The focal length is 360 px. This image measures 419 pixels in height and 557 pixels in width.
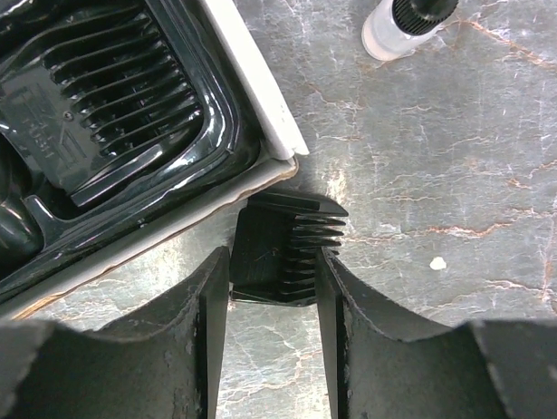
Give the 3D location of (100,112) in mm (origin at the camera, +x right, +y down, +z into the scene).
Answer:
(-51, -28, 101)

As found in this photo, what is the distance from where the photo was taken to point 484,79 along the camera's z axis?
0.148 meters

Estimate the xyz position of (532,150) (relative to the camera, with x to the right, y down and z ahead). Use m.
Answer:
(0.112, -0.026, 0.155)

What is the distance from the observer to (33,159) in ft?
0.351

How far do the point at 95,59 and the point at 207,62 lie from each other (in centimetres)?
3.3

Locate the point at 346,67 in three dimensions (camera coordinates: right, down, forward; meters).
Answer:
(0.028, -0.059, 0.146)

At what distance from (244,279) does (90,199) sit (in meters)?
0.065

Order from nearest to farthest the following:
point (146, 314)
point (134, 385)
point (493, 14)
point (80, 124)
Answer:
point (134, 385) → point (146, 314) → point (80, 124) → point (493, 14)

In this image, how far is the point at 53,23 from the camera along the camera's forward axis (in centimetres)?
9.6

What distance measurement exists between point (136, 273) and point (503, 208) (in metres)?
0.169

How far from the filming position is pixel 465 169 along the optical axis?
15.6 centimetres

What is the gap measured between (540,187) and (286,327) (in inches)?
5.21

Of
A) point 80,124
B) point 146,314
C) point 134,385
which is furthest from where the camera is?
point 80,124

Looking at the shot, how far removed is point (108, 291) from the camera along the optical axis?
6.38 inches

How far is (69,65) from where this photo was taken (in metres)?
0.097

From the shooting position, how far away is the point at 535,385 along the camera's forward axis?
0.031 meters

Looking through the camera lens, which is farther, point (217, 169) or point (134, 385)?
point (217, 169)

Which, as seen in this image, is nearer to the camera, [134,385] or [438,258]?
[134,385]

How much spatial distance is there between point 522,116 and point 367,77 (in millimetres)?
70

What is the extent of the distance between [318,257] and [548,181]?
11.4 centimetres

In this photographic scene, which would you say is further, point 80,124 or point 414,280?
point 414,280

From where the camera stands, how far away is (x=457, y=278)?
0.166 m

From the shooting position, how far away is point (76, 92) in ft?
0.327
